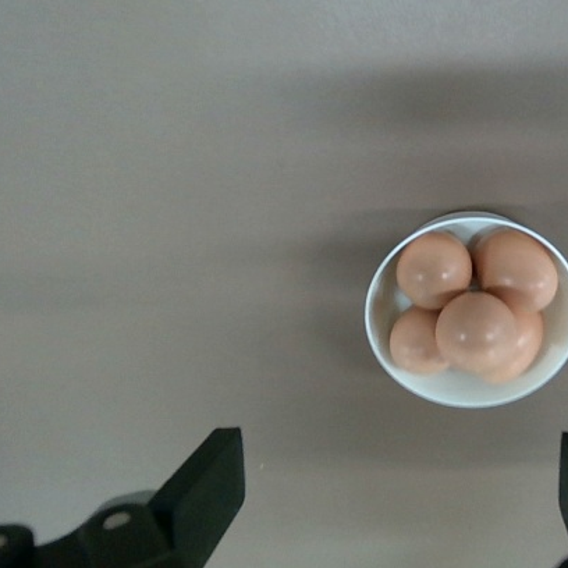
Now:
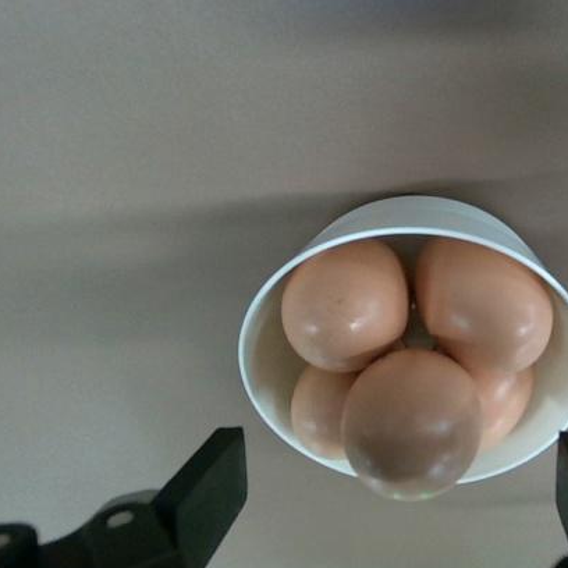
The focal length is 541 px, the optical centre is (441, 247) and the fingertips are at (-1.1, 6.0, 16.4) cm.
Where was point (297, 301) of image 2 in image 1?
[410, 262]
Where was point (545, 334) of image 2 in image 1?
[553, 288]
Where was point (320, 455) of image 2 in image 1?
[410, 371]
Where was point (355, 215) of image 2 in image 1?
[441, 218]
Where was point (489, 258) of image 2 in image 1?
[523, 241]
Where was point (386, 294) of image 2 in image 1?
[461, 260]
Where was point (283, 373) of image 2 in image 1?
[384, 323]
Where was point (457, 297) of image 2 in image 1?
[503, 263]
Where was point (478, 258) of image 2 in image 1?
[516, 241]
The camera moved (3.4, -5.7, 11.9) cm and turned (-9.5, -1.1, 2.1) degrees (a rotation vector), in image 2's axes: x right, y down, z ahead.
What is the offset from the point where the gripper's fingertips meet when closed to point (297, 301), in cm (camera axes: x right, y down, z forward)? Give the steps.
Match in image 1: (410, 262)
Lens distortion: small
Without the rotation = (410, 262) rotated by (9.5, 1.1, -2.1) degrees = (419, 173)
Shift in y = 173 - 301 = -128 px
Pixels from centre = 173 - 247 = -74 px
Depth = (focal length * move down - pixels from centre * move ahead) / shift = (541 * (-5.7) - (-74) * 11.9) / (-128) = (-3083.7 - (-880.6)) / (-128) = -2203.1 / (-128) = 17.2 cm
Right of the camera = (x - centre x) * depth / focal length = (297 - 441) * 17.2 / 541 = -4.6 cm
Down from the camera = (y - centre y) * depth / focal length = (301 - 247) * 17.2 / 541 = 1.7 cm
Offset = (right, down, depth) - fingertips = (-4.6, 1.7, 17.2) - (-1.1, 6.0, 16.4) = (-3.5, -4.3, 0.8) cm
Is that point where the fingertips would close? no
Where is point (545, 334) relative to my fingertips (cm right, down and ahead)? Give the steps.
Match in image 1: (553, 288)
Lens distortion: small
Without the rotation = (553, 288) rotated by (9.5, 1.1, -2.1) degrees = (564, 194)
Shift in y = 194 - 334 = -140 px
Pixels from centre = 194 - 247 = -53 px
Depth = (focal length * move down - pixels from centre * move ahead) / shift = (541 * (-5.7) - (-53) * 11.9) / (-140) = (-3083.7 - (-630.7)) / (-140) = -2453 / (-140) = 17.5 cm
Right of the camera = (x - centre x) * depth / focal length = (545 - 441) * 17.5 / 541 = 3.4 cm
Down from the camera = (y - centre y) * depth / focal length = (334 - 247) * 17.5 / 541 = 2.8 cm
Offset = (right, down, depth) - fingertips = (3.4, 2.8, 17.5) - (-1.1, 6.0, 16.4) = (4.5, -3.2, 1.1) cm
Is that point where the fingertips would close? no
